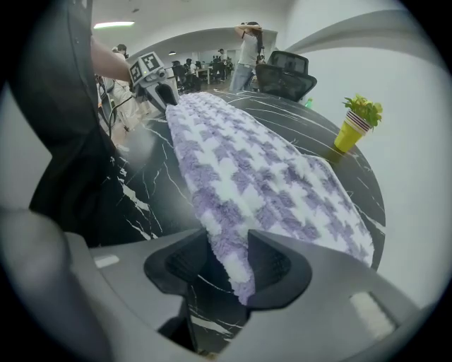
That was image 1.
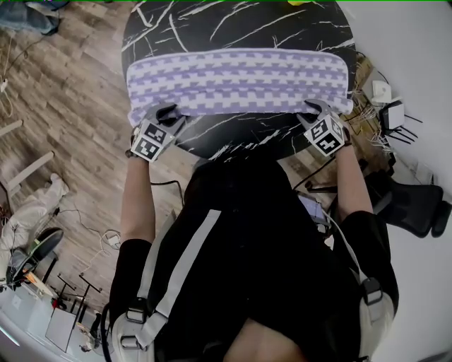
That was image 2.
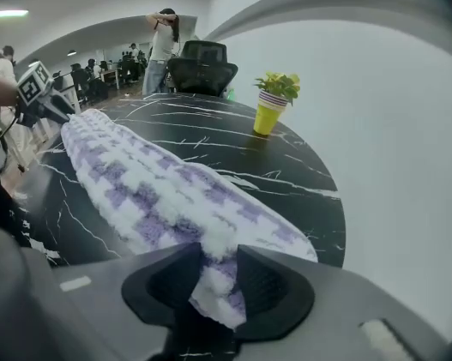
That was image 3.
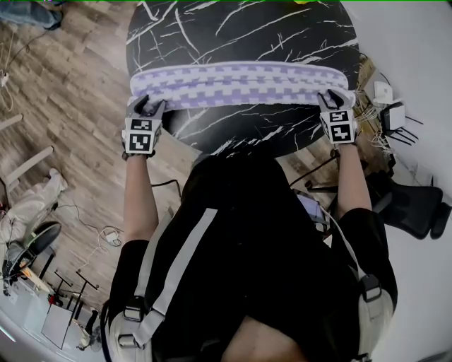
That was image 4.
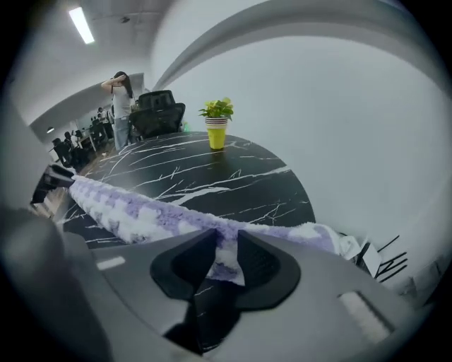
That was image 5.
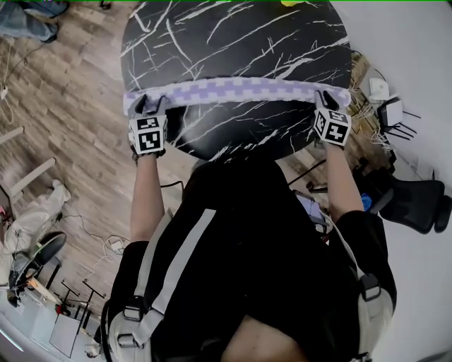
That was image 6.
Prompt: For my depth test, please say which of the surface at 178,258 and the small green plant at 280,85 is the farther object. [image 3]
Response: The farther one is the small green plant at 280,85.

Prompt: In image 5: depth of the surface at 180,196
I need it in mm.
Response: Estimated at 188 mm.

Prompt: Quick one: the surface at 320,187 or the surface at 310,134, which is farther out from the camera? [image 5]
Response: Looks like the surface at 320,187.

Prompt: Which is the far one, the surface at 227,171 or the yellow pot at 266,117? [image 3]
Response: It would be the yellow pot at 266,117.

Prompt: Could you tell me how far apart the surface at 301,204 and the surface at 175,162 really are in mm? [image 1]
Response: My estimate is 197 mm.

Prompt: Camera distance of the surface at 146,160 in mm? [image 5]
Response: The depth is 297 mm.

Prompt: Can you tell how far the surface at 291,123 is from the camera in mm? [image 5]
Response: Around 476 mm.

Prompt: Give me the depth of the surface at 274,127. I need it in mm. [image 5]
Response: The camera is 557 mm from the surface at 274,127.

